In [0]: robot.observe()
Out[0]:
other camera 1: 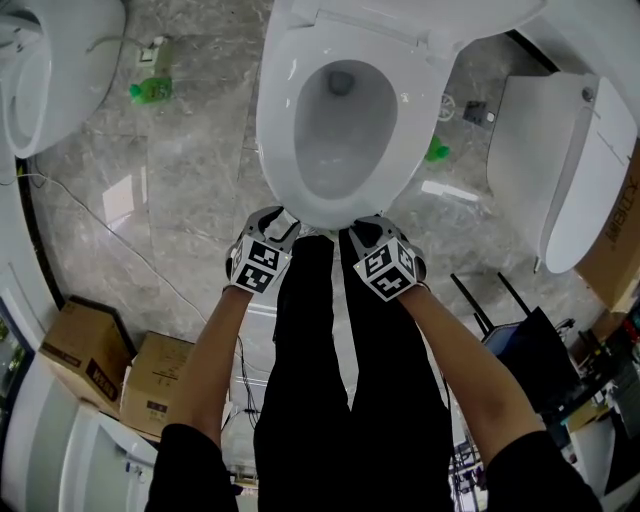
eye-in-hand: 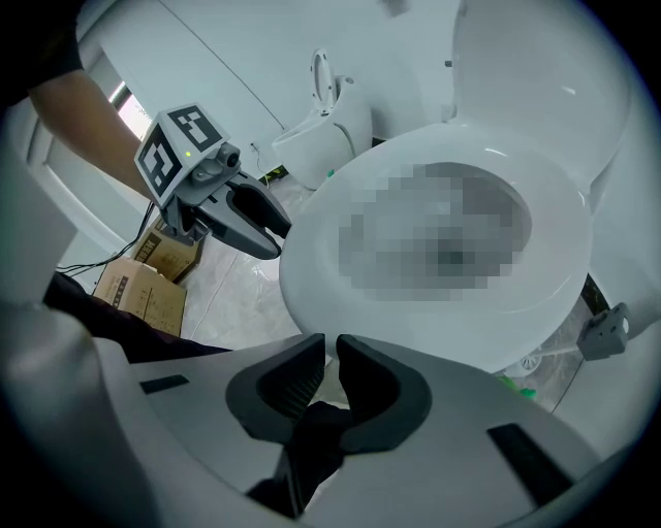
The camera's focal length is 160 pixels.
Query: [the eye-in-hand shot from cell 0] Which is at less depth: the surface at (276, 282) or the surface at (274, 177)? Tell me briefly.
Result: the surface at (276, 282)
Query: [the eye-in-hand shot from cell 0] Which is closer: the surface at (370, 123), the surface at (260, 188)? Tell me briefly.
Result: Looks like the surface at (260, 188).
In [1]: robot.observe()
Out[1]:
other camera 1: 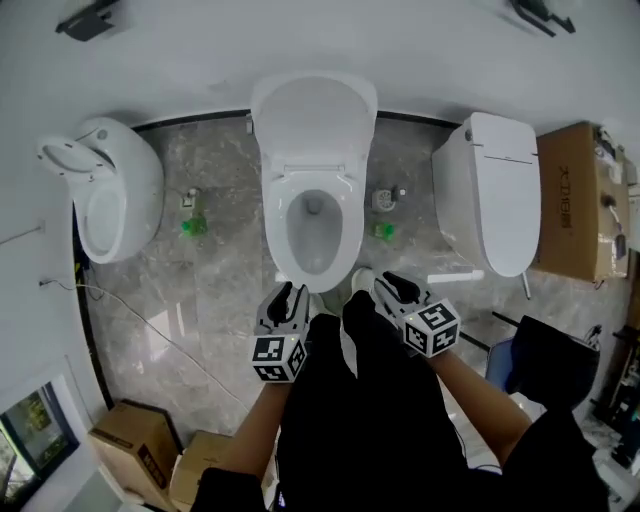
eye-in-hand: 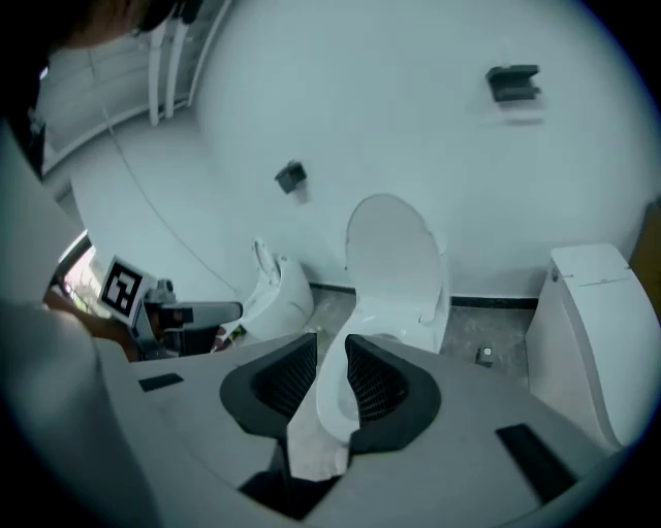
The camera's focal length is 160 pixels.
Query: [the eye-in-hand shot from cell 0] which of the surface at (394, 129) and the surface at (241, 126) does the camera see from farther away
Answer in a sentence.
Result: The surface at (241, 126) is further away.
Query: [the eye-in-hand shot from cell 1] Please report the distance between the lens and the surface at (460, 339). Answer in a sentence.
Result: I'd estimate 68.6 cm.
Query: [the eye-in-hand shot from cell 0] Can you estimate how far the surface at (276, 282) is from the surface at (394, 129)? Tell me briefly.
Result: Roughly 122.4 cm in a straight line.
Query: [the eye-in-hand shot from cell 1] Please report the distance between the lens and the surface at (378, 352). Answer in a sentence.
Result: It's 7.4 cm away.
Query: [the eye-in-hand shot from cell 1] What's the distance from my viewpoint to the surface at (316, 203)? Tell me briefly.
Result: 97.6 cm from the camera.
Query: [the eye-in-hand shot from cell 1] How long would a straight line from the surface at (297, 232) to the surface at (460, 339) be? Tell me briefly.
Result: Approximately 133.8 cm.
